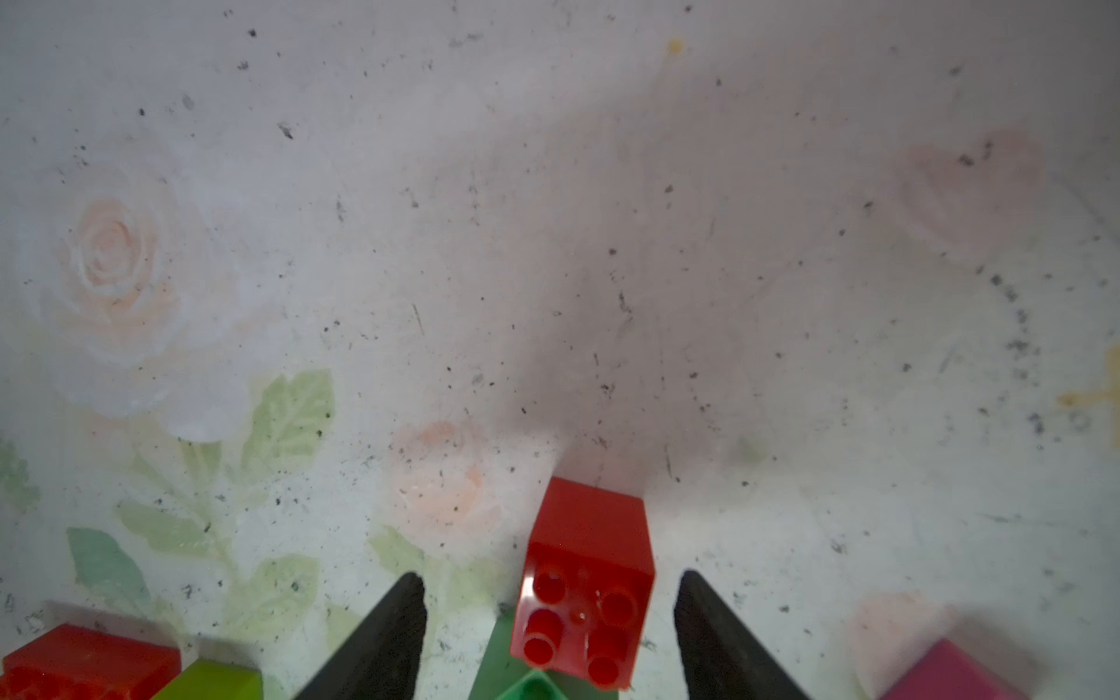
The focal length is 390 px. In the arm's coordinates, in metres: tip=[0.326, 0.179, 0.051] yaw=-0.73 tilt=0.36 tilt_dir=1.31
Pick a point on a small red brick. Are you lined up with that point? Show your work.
Small red brick: pixel (584, 546)
Going straight down, the gripper lands at: (552, 586)
Error right in the picture ≈ 0.007 m
Error up in the picture ≈ 0.007 m
Picture right, in the arm's axes = (cos(yaw), sin(yaw)) = (cos(-0.73), sin(-0.73)) = (0.745, -0.667)
Picture up, in the arm's axes = (-sin(yaw), cos(yaw)) = (0.667, 0.745)
Move = error right · picture right + error up · picture up = 0.007 · (0.745, -0.667) + 0.007 · (0.667, 0.745) = (0.010, 0.001) m
New position = tip + move = (0.326, 0.179) + (0.010, 0.001) = (0.336, 0.180) m
Length of the move = √(0.010² + 0.001²) = 0.010 m
Lined up (within 0.02 m)? 0.010 < 0.02, so yes
